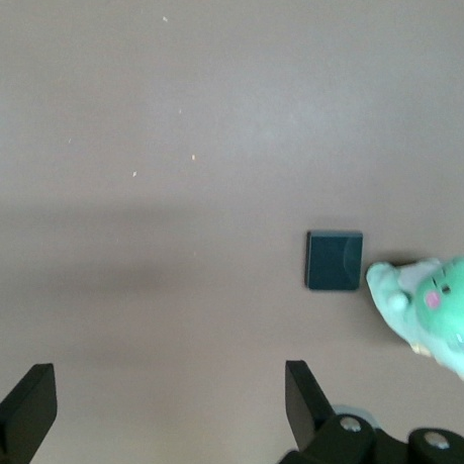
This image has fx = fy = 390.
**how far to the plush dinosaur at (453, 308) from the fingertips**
approx. 34.3 centimetres

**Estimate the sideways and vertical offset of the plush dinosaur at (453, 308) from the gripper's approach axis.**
right by 26.6 centimetres; down by 4.6 centimetres

